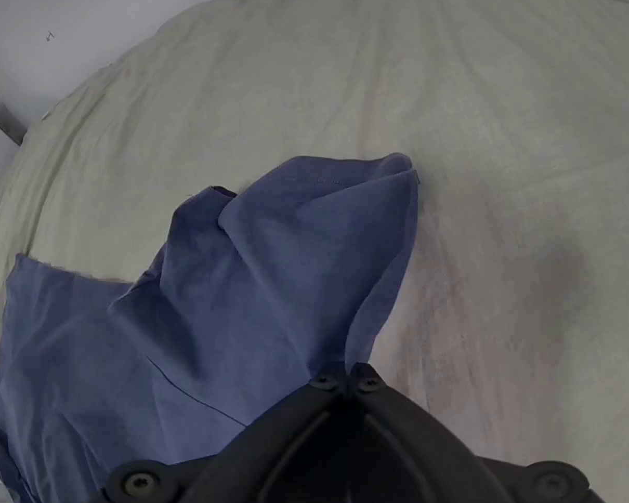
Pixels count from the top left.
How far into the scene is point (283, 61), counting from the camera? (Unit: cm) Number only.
27.7
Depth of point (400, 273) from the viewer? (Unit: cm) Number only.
14.0
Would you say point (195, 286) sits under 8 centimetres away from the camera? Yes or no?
no
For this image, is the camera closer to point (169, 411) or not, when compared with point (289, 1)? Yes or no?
yes
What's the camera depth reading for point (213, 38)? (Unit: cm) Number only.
39.1
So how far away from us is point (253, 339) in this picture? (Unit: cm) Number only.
15.5
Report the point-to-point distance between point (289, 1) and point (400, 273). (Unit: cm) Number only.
50.4
